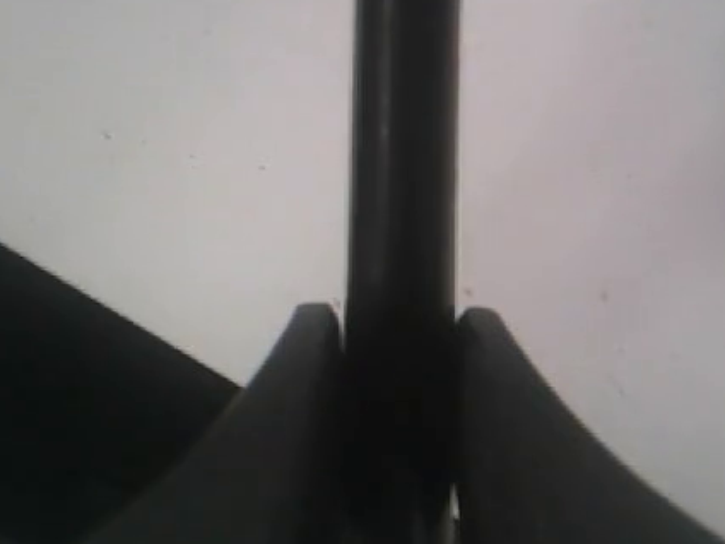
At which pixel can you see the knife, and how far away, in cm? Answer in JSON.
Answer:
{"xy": [404, 69], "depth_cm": 10.7}

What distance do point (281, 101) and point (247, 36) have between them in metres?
0.015

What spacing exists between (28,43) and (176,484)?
12.2cm

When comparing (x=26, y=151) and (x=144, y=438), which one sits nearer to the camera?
(x=26, y=151)

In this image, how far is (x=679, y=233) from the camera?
0.191 meters

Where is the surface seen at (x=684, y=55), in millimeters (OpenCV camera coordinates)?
(66, -44, 168)

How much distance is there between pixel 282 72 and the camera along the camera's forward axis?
0.173 meters

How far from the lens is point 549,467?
0.263ft

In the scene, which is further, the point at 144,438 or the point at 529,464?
the point at 144,438

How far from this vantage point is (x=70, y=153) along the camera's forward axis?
18.5 centimetres

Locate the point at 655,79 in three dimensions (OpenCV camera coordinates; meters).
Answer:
(0.061, -0.040, 0.171)

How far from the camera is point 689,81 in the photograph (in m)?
0.171

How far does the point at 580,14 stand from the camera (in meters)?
0.164

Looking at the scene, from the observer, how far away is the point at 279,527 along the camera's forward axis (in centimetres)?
7.4

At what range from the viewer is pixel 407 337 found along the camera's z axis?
0.347 ft

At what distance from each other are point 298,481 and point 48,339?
5.71 inches

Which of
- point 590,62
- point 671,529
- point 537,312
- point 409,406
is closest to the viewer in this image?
point 671,529

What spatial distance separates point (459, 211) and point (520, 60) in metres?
0.037
